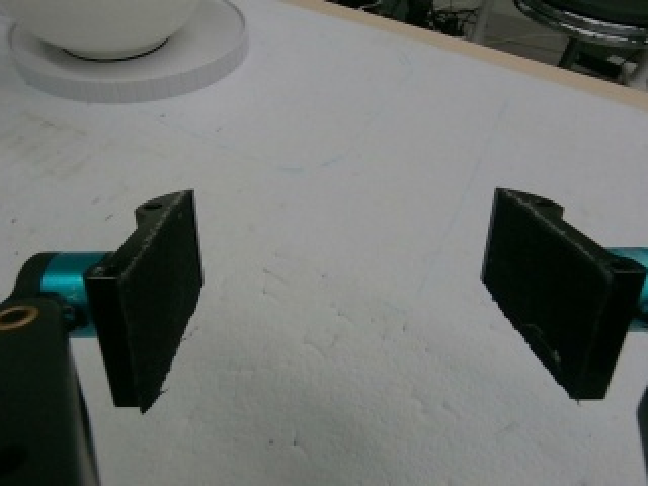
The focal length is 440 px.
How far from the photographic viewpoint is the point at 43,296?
7.8 cm

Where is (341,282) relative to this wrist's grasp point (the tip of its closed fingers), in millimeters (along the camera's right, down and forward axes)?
(3, 11, 82)

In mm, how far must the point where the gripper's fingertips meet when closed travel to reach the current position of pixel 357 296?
80

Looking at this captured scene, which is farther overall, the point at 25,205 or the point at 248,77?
the point at 248,77

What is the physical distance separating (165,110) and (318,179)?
0.371 feet

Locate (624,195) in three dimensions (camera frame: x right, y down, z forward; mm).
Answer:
(167, -26, 249)

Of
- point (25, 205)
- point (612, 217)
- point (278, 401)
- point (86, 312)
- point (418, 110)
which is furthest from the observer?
point (418, 110)

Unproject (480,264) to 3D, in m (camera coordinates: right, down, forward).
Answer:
(0.073, 0.010, 0.208)

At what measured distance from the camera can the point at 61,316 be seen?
0.227ft

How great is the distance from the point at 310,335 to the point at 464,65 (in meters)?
0.26

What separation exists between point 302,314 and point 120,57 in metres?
0.22

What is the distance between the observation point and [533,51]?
179.9 cm

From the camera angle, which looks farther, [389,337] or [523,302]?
[389,337]

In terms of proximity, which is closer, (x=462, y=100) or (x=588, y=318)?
(x=588, y=318)

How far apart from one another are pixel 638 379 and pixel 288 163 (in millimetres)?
187

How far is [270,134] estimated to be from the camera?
0.26m

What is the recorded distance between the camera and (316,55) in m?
0.33

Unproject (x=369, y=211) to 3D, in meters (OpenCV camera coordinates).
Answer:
(0.023, -0.016, 0.225)

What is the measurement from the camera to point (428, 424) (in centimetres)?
15.6

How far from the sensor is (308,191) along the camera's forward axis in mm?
232

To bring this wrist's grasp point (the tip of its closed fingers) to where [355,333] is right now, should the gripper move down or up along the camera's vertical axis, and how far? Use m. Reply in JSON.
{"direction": "down", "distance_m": 0.030}

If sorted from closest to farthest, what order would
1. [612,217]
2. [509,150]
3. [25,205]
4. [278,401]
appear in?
1. [278,401]
2. [25,205]
3. [612,217]
4. [509,150]

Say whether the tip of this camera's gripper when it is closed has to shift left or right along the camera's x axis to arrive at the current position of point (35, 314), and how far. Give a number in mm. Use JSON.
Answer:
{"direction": "left", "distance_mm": 51}

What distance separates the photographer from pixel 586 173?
0.26m

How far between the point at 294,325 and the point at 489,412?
0.259 ft

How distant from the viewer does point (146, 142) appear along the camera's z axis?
0.25 m

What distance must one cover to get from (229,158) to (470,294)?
14.5 cm
